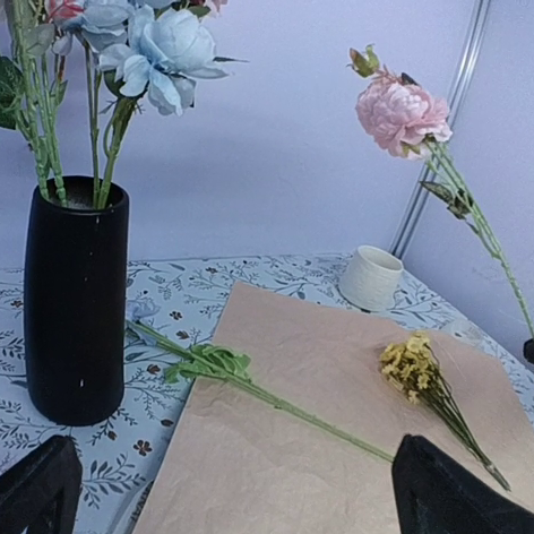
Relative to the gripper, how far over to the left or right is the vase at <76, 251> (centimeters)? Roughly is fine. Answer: Left: 10 centimeters
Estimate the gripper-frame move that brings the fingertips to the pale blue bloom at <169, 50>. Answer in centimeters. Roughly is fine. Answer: Left: 4 centimeters / up: 12 centimeters / forward: 17 centimeters
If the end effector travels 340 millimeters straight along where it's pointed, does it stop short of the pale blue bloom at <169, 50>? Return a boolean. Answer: False
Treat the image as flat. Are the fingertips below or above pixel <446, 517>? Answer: Above
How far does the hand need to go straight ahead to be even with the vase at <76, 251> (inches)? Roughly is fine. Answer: 6 inches
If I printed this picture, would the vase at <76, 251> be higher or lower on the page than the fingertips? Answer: Higher
